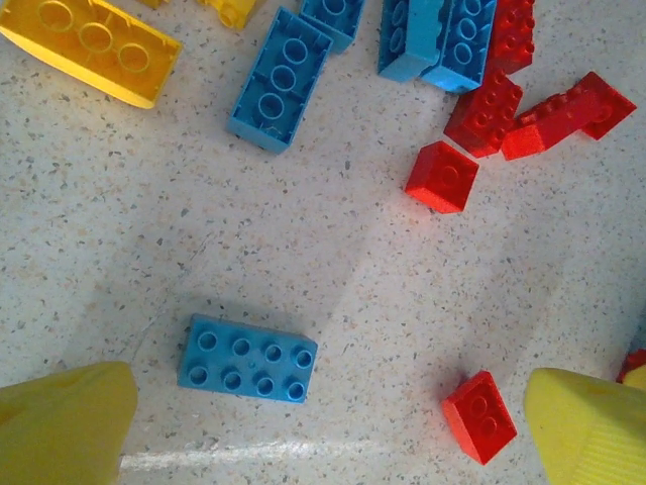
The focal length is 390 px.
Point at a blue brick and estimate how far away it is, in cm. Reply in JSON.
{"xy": [265, 116], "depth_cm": 19.1}
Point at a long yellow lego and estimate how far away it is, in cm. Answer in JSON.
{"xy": [84, 37], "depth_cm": 16.5}
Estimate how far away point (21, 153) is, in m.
0.174
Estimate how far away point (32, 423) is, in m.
0.063
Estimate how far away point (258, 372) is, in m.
0.191
